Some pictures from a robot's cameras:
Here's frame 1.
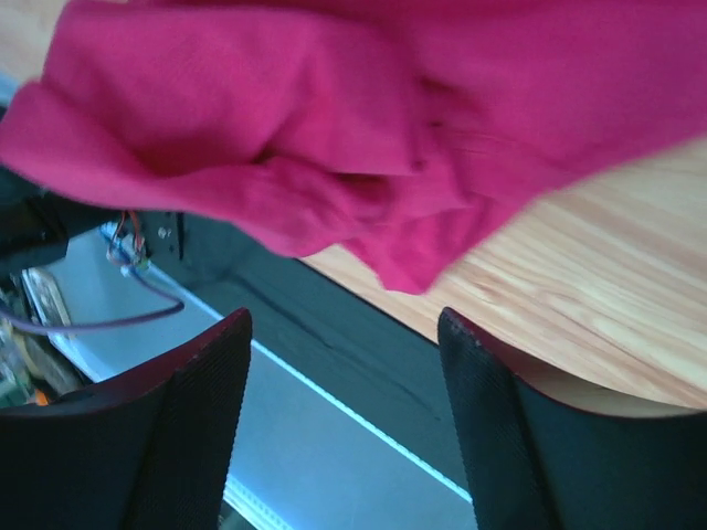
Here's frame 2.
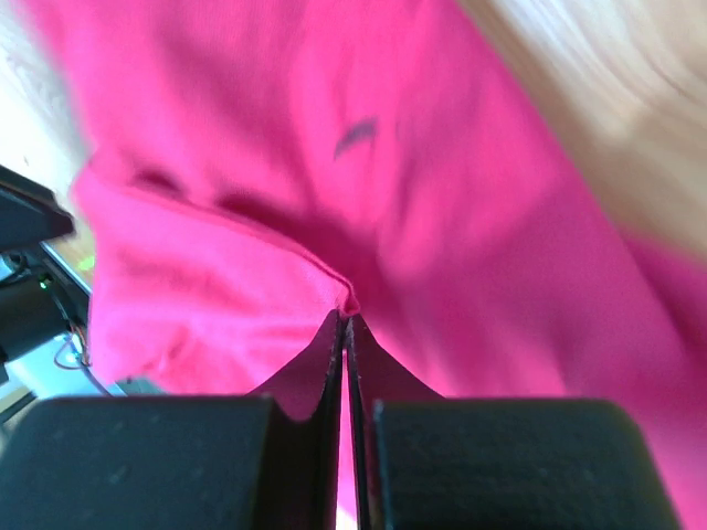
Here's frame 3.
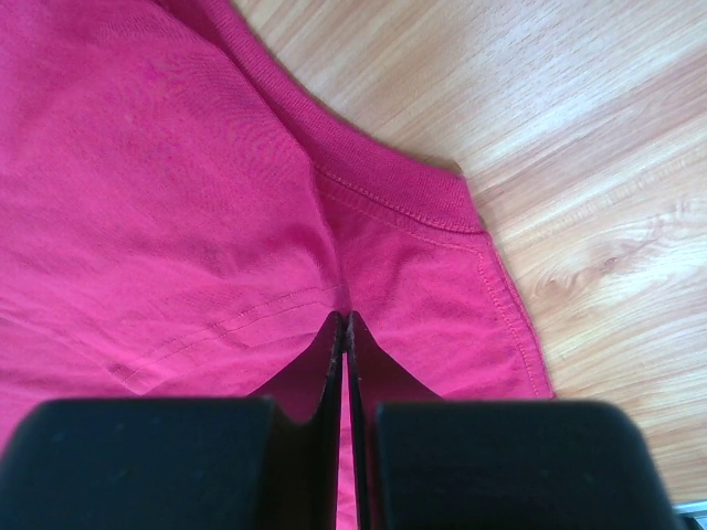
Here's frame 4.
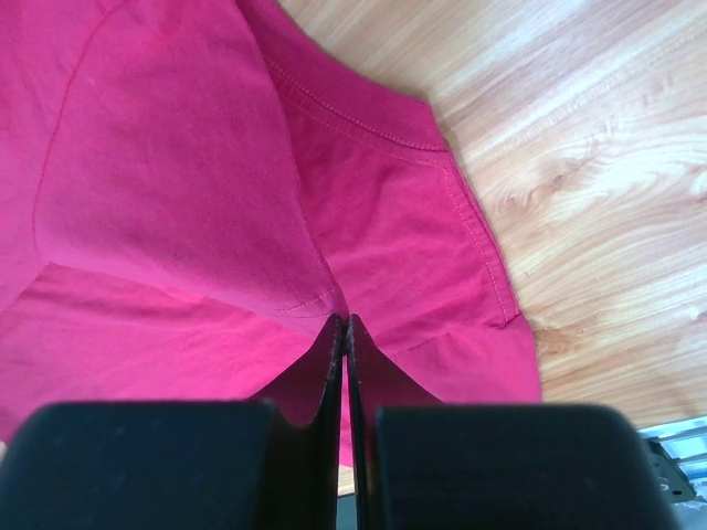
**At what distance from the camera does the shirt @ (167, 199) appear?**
214 millimetres

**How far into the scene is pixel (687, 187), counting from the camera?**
189 millimetres

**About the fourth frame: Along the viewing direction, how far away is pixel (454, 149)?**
201 millimetres

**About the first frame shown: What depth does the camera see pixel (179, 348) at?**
109 millimetres

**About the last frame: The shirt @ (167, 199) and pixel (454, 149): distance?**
143 millimetres

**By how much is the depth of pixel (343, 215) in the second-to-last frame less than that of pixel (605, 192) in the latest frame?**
30 millimetres

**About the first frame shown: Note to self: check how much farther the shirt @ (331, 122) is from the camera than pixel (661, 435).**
124 millimetres

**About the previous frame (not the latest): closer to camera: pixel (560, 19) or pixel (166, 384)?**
pixel (560, 19)

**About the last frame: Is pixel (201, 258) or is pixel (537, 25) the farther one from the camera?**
pixel (201, 258)

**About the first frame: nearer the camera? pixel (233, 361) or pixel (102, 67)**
pixel (233, 361)

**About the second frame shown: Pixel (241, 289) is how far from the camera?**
186 millimetres

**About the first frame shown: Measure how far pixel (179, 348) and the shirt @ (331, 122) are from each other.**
104 millimetres

